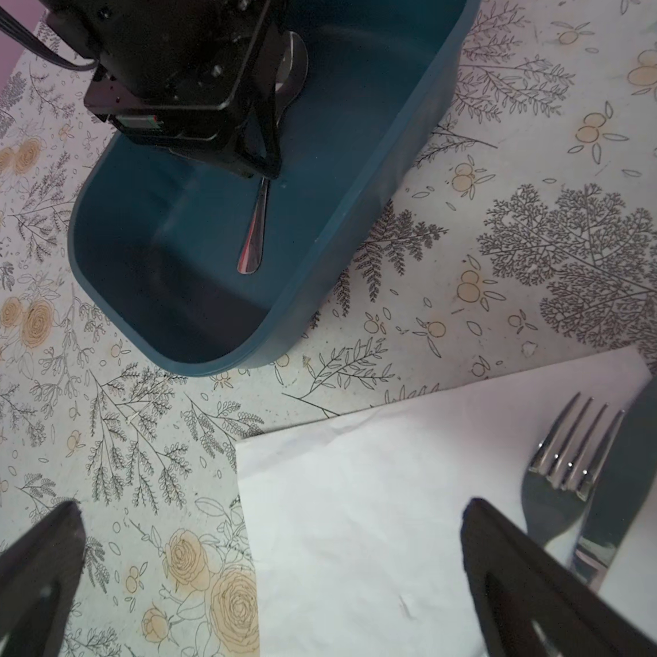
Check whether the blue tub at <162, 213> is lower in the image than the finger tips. No
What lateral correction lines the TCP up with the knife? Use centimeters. Right by 15.2 centimeters
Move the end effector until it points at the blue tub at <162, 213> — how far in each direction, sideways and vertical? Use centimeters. Left by 7.9 centimeters; up by 1.5 centimeters
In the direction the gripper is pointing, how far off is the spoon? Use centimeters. 25.0 centimeters
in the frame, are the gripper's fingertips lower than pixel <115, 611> No
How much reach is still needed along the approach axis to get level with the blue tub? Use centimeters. 22.3 centimeters
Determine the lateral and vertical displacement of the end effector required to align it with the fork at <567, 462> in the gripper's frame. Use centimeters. Right by 13.0 centimeters; down by 4.5 centimeters
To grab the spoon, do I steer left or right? Right
